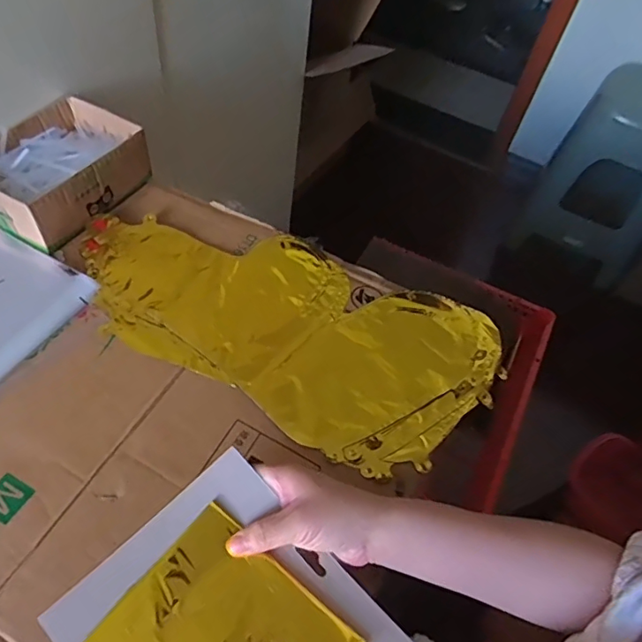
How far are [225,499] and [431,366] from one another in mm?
278

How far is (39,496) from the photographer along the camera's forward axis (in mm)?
420

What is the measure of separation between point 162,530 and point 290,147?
4.103 ft

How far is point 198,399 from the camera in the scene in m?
0.496

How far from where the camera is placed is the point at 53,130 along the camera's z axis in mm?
658

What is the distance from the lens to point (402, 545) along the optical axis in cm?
36.5

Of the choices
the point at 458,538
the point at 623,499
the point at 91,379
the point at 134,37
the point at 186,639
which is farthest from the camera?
the point at 623,499

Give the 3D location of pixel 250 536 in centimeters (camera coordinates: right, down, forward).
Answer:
(-4.8, 14.7, 34.7)

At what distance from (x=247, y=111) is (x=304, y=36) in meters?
0.247

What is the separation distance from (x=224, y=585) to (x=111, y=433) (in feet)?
0.634

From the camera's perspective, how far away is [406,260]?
103.8 cm

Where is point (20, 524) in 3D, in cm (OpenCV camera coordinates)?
(-24.6, 16.6, 40.5)

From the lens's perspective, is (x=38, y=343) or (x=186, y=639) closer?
(x=186, y=639)

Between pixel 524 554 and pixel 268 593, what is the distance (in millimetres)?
188

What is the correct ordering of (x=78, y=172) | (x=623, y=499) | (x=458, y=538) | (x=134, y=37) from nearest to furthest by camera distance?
1. (x=458, y=538)
2. (x=78, y=172)
3. (x=134, y=37)
4. (x=623, y=499)

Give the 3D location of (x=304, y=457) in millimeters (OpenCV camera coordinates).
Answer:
(-16, 127, 477)

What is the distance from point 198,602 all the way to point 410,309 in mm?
376

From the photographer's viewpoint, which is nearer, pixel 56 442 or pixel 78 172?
pixel 56 442

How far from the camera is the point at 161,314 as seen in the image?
1.805 feet

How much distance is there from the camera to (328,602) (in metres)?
0.350

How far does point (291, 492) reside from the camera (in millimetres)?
364

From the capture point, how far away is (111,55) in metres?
0.695

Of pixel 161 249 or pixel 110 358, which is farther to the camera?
pixel 161 249
